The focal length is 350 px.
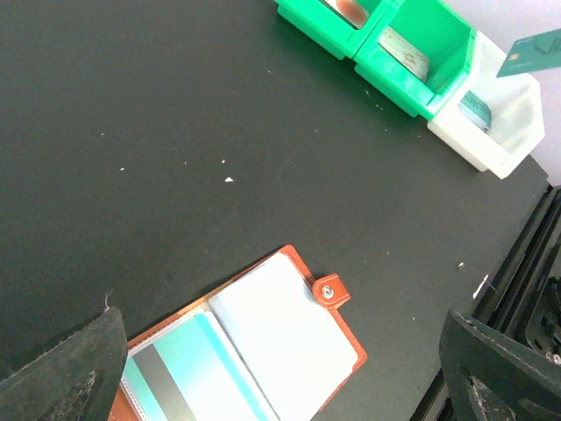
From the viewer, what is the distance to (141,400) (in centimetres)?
18.3

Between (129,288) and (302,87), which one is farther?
(302,87)

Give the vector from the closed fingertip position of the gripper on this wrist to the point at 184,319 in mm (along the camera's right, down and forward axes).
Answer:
(-60, 33, 117)

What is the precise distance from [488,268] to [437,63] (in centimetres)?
31.3

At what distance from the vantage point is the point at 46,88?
0.816ft

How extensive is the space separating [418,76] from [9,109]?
0.478 meters

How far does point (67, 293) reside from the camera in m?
0.197

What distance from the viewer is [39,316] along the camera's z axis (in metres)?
0.187

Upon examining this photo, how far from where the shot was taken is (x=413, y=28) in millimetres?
504

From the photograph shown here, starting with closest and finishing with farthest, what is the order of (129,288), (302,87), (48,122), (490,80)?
(129,288), (48,122), (302,87), (490,80)

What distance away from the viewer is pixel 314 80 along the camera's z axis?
0.393m

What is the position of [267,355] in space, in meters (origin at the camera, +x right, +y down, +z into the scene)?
(-0.009, 0.092, 0.222)

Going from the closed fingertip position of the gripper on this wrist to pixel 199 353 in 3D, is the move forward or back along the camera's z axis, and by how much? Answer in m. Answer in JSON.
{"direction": "forward", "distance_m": 0.110}

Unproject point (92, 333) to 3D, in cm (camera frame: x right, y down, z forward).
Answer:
(-4.4, 2.8, 7.9)

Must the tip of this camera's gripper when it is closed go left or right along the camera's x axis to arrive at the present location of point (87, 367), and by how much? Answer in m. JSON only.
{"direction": "left", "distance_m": 0.045}

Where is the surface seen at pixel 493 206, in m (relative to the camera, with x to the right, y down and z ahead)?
(0.271, -0.009, 0.434)

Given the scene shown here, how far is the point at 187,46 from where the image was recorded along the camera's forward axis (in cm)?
33.0

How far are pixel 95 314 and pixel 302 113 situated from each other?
10.34 inches

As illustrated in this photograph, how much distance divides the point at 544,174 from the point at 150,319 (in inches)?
24.47

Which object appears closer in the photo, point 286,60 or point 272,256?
point 272,256

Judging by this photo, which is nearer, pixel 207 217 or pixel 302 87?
pixel 207 217

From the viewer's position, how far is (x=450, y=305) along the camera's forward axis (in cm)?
32.3

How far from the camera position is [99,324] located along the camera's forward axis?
0.083 m

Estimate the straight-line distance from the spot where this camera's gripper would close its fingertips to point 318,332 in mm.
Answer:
158

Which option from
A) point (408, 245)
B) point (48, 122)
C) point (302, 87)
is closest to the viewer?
point (48, 122)

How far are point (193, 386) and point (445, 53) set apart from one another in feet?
1.759

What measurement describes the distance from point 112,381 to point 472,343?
9.0 centimetres
